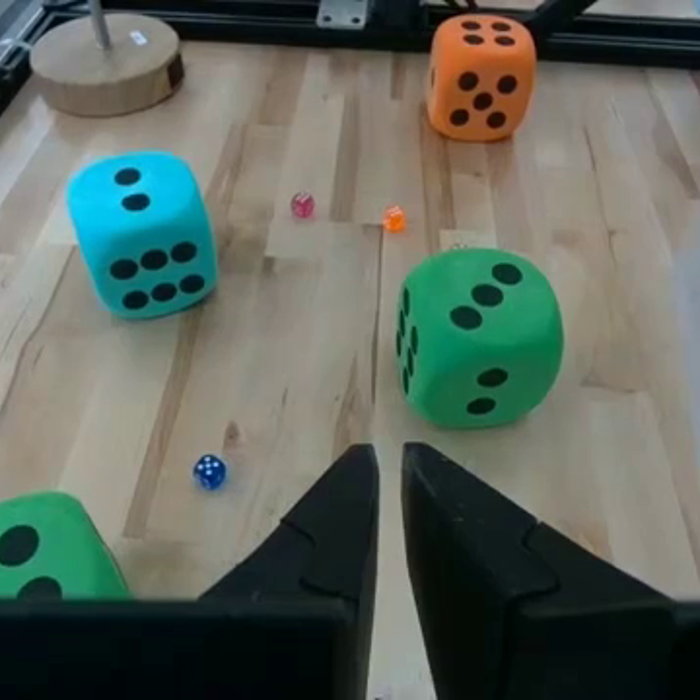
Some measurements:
<question>If the teal die at (x=137, y=201) is nudged a bit to the left in the camera view, does the horizontal gap between it and the orange die at (x=481, y=76) shrink?</question>
<answer>no</answer>
<question>If I tell you to grab whichever is farther left in the image, which do you take, the bright green die at (x=477, y=304) or the teal die at (x=137, y=201)?</question>
<answer>the teal die</answer>
<question>Would it be accurate to say the orange die at (x=481, y=76) is farther from the camera than the bright green die at (x=477, y=304)?</question>
<answer>yes</answer>
